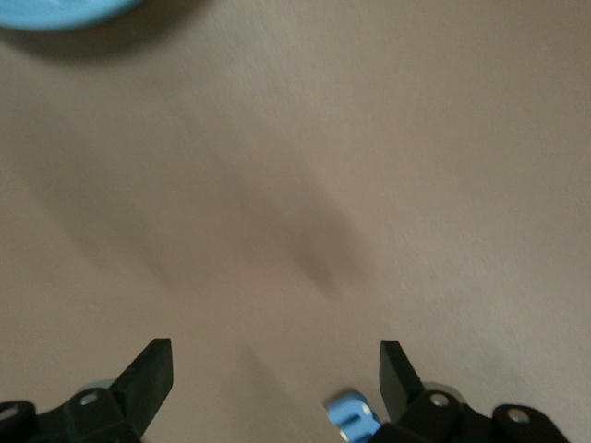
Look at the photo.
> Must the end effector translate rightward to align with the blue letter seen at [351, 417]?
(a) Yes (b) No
(a) Yes
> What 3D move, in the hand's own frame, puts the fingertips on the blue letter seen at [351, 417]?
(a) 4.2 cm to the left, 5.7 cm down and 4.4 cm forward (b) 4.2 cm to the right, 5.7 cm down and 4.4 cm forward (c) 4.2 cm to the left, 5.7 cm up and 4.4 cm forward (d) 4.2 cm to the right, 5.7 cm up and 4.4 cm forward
(b) 4.2 cm to the right, 5.7 cm down and 4.4 cm forward
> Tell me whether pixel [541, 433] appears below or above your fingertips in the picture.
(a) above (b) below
(b) below
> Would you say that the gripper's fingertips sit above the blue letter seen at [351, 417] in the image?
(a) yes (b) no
(a) yes
